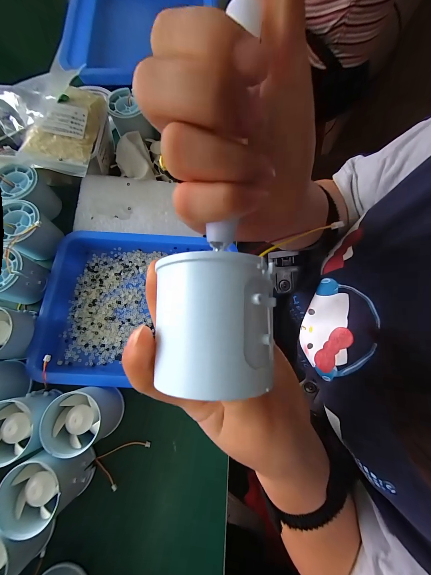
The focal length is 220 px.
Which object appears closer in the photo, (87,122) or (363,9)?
(87,122)

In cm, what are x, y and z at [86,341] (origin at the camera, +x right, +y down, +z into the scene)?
(-15.1, 6.3, 25.8)

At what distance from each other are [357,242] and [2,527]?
372 millimetres

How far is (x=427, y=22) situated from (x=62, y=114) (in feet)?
3.144

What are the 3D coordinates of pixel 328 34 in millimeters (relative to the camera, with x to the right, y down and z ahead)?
(277, -619, 539)

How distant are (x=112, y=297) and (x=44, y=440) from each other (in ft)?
0.480

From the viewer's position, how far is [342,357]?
0.600ft

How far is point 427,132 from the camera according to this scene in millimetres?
183

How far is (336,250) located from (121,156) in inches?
11.75

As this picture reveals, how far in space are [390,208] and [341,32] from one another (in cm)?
64.8

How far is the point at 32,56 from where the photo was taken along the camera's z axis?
33.61 inches

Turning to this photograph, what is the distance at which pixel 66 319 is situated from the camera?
264mm

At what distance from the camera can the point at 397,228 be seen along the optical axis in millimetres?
168

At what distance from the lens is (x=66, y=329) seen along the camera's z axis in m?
0.261

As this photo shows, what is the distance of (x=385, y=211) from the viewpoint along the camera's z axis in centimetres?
18.6

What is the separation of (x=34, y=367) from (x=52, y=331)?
4.0cm

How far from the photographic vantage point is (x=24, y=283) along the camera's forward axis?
9.47 inches

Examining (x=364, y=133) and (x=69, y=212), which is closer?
(x=69, y=212)

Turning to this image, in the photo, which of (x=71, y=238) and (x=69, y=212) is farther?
(x=69, y=212)

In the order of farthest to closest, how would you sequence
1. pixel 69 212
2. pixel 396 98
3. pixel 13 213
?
pixel 396 98
pixel 69 212
pixel 13 213

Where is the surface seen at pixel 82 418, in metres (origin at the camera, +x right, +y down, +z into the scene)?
(-0.121, 0.119, 0.201)

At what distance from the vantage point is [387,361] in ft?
0.509

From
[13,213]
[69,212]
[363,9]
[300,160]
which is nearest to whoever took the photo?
[300,160]
